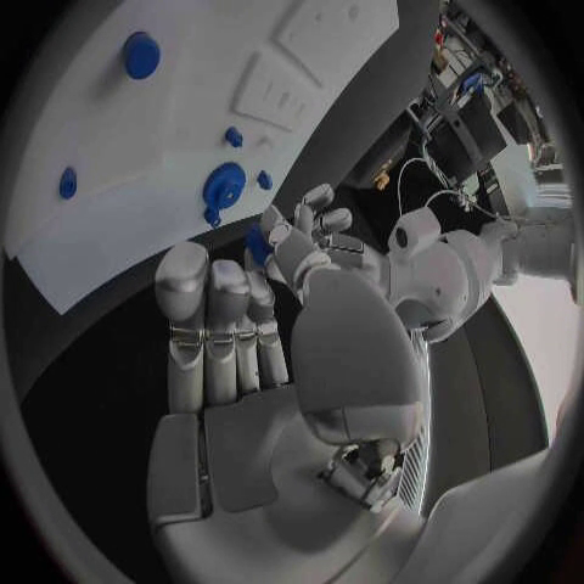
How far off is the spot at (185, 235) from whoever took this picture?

Estimated at 8.2 in.

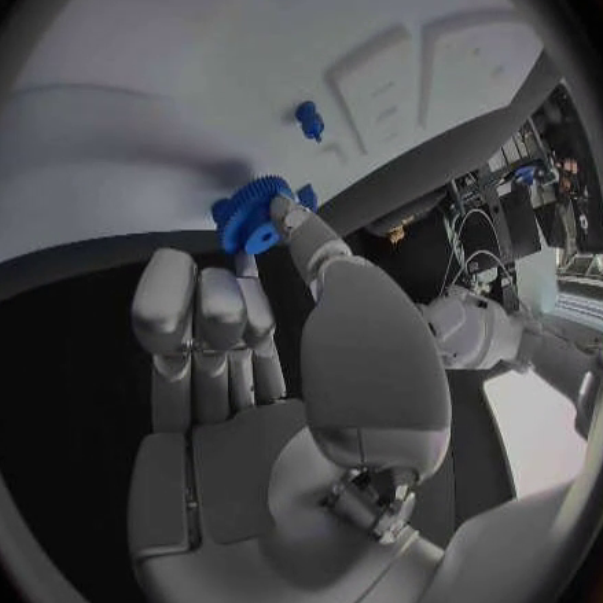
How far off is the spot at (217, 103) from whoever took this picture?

Estimated at 2.7 in.

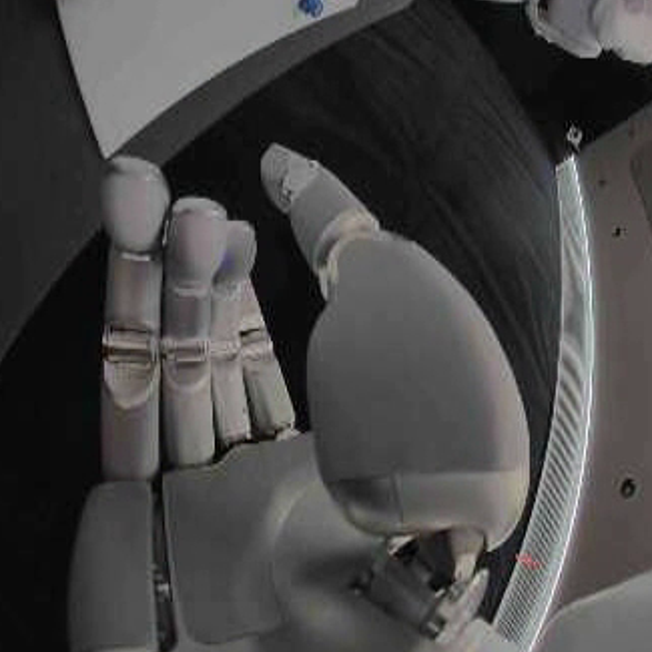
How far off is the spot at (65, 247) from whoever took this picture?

Estimated at 6.2 in.

